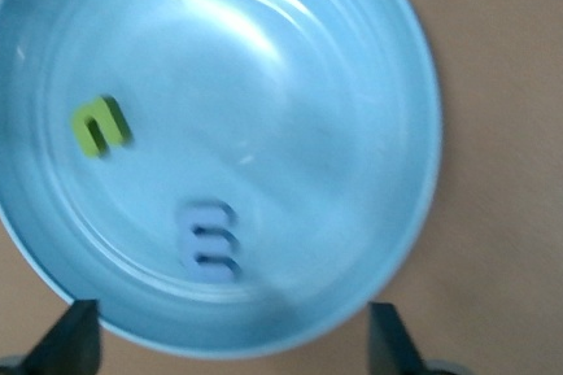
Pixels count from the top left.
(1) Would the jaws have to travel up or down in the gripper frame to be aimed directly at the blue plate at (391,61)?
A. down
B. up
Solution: B. up
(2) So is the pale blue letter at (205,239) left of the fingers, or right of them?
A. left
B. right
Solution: A. left
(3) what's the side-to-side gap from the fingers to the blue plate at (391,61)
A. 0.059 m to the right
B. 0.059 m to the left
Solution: A. 0.059 m to the right
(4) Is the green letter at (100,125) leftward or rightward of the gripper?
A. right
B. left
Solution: B. left
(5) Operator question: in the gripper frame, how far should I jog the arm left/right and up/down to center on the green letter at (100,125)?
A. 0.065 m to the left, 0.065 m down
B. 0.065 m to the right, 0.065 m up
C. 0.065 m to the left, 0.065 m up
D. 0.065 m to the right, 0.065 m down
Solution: C. 0.065 m to the left, 0.065 m up
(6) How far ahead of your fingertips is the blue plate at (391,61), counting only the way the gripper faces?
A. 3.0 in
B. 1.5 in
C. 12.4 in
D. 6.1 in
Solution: B. 1.5 in
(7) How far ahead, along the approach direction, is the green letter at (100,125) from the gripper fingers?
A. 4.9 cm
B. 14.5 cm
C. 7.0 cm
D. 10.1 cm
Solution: C. 7.0 cm
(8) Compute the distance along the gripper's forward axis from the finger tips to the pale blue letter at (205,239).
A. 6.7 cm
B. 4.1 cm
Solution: A. 6.7 cm
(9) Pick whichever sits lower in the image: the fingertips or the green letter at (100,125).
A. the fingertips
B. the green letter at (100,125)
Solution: A. the fingertips
